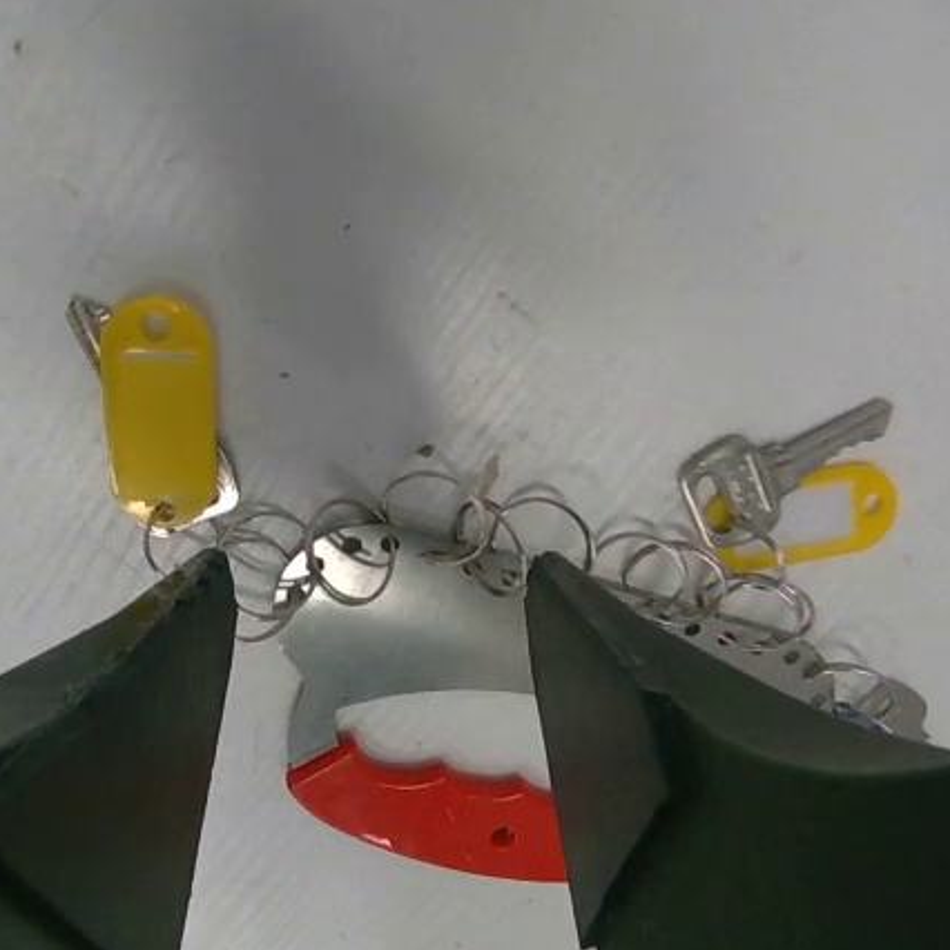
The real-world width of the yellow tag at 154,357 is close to 0.022 m.
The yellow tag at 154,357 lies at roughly 0.173 m from the camera.
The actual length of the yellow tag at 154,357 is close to 0.048 m.
